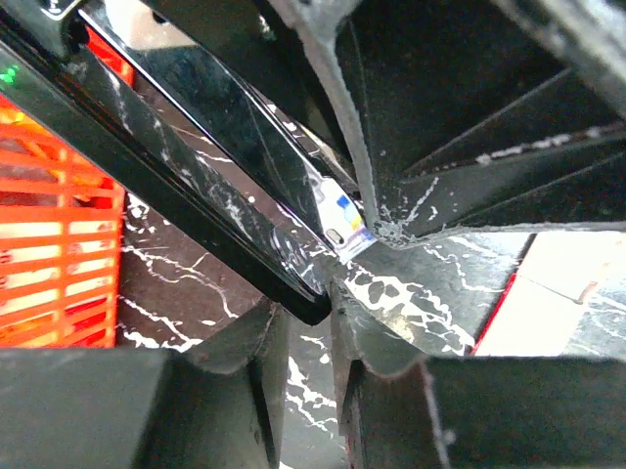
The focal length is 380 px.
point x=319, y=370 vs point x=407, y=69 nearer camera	point x=407, y=69
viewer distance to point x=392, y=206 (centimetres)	9.7
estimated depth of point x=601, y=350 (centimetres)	22.0
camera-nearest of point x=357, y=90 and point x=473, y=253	point x=357, y=90
